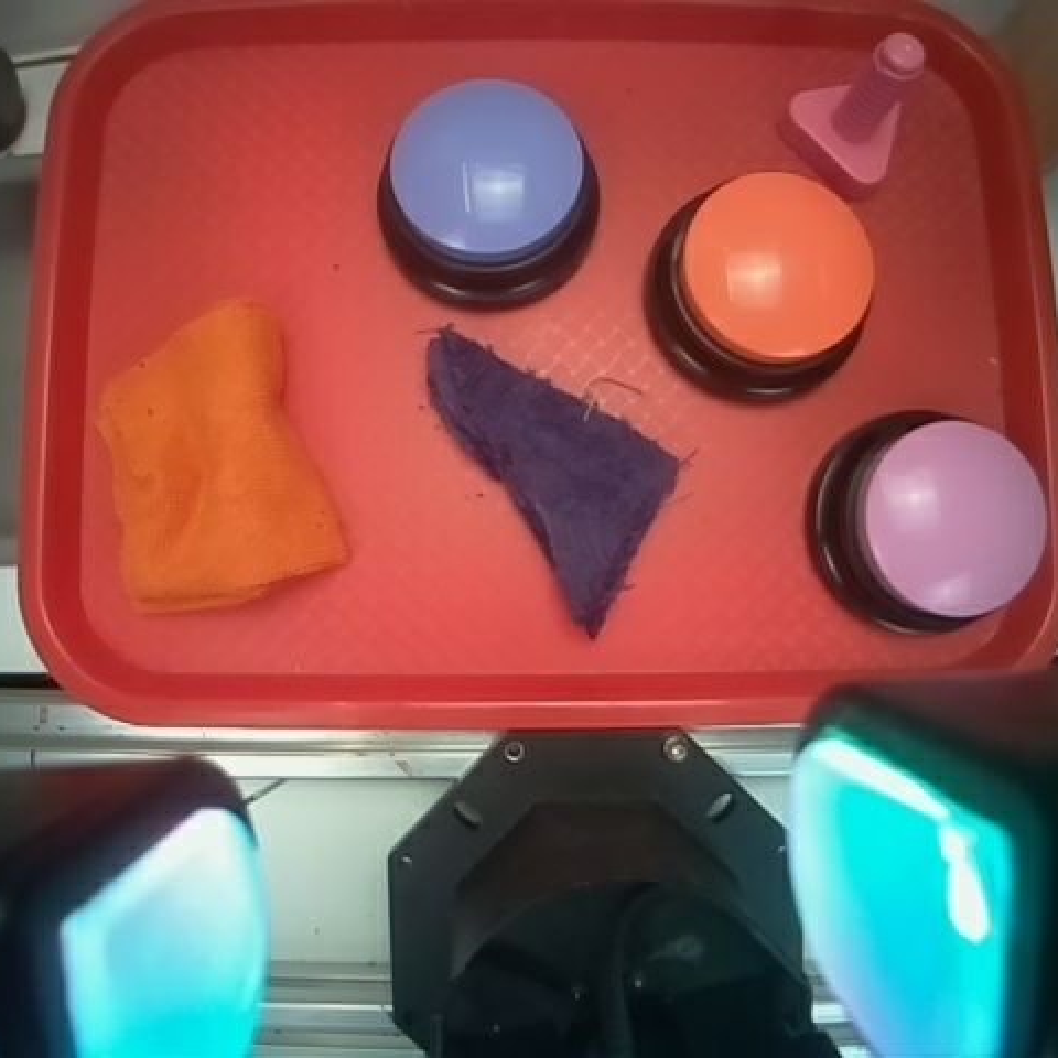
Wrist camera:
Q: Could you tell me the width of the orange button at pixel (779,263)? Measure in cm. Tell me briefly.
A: About 7.2cm, judging by the image.
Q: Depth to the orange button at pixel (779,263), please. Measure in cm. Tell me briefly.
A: I'd estimate 25.8cm.
